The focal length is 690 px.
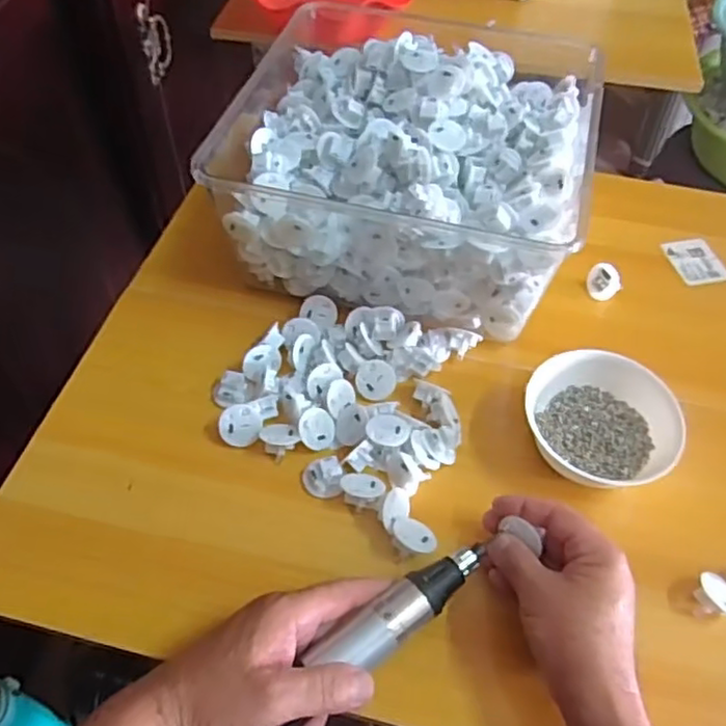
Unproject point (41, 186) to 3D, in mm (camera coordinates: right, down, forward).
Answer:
(-328, -180, 703)

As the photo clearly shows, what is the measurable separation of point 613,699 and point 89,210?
0.709 metres

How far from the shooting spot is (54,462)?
20.19 inches

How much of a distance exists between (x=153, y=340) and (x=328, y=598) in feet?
0.957

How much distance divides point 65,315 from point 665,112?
3.780ft

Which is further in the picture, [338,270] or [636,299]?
[636,299]

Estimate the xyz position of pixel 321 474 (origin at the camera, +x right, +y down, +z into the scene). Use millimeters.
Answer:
(-31, 84, 518)

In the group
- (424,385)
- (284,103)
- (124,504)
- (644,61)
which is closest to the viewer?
(124,504)

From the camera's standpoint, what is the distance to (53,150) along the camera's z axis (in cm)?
70.8

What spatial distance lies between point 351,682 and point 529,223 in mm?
352

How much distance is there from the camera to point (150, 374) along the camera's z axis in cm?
57.8

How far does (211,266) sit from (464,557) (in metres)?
0.354

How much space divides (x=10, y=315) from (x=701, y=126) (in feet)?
3.109

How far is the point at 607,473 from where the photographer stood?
52.4 cm

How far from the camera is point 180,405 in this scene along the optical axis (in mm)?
565

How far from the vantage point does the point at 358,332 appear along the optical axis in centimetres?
59.3

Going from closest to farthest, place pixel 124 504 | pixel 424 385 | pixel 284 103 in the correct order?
1. pixel 124 504
2. pixel 424 385
3. pixel 284 103

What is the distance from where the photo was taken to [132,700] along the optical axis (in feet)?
1.205

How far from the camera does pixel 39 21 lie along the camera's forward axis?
642 millimetres

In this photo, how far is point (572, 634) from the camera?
1.301ft

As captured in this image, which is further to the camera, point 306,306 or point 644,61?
point 644,61

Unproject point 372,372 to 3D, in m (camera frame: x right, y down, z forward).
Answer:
(0.008, 0.008, 0.566)

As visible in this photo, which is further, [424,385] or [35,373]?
[35,373]
